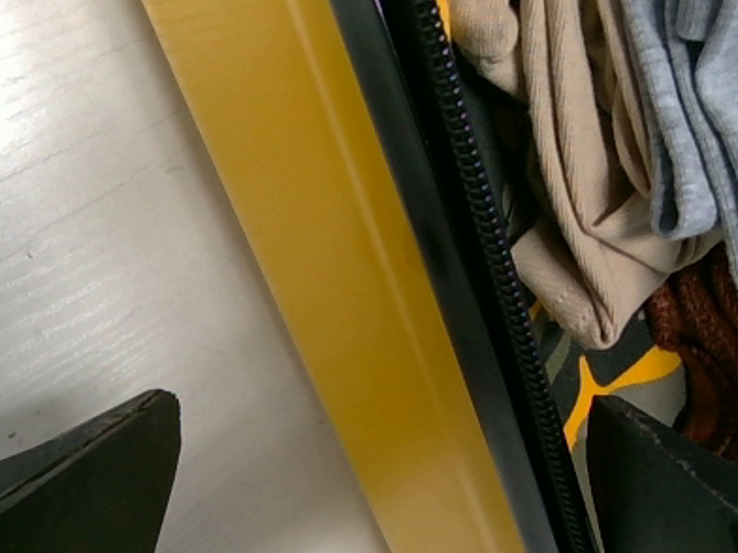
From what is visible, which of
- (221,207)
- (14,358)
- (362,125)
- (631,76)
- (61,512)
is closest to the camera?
(61,512)

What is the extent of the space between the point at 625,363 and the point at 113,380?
140mm

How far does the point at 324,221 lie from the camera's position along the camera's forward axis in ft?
0.509

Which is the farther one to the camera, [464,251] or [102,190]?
[102,190]

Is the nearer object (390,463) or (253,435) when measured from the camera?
(390,463)

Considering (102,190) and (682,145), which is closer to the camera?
(682,145)

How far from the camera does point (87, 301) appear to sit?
195 millimetres

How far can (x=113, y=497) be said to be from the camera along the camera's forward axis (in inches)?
4.65

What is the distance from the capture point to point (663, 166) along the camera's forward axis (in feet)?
0.472

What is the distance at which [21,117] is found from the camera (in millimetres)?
183

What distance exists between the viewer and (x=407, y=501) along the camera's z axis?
0.200 m

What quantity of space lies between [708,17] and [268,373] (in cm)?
15.2

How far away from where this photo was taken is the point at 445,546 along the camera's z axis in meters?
0.191

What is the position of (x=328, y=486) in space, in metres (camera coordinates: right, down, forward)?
(-0.013, 0.070, 0.244)

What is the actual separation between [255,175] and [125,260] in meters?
0.049

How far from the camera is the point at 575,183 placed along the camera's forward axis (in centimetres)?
14.9

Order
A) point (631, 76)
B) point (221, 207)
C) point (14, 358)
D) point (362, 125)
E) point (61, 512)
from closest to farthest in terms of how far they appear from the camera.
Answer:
1. point (61, 512)
2. point (362, 125)
3. point (631, 76)
4. point (14, 358)
5. point (221, 207)

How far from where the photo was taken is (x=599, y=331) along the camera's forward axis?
0.161 meters

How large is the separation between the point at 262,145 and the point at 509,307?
72mm

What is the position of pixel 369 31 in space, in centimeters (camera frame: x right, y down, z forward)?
(0.0, -3.5, 10.9)

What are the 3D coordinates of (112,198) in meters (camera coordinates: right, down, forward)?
(-0.067, -0.020, 0.197)

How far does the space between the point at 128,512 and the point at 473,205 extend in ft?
0.251

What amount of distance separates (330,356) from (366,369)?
0.76 inches
